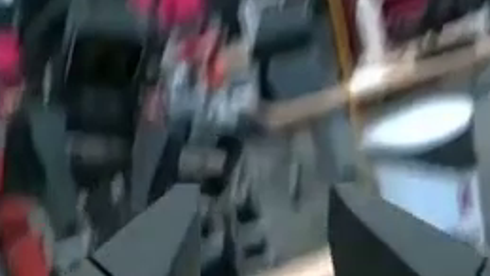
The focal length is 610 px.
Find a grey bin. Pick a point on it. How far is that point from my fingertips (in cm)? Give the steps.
Where the fingertips would meet: at (262, 206), depth ≈ 10.9 cm
Grey bin: at (417, 144), depth ≈ 219.5 cm
Ahead = object depth − fingertip depth = 219.5 − 10.9 = 208.6 cm
Right of the fingertips ≈ 76.2 cm
Down from the fingertips ≈ 13.4 cm
Straight-line distance = √(ahead² + right² + down²) = √(208.6² + 76.2² + 13.4²) = 222.5 cm
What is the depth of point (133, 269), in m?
0.071
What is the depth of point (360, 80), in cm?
255.0
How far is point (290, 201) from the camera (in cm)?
351.3
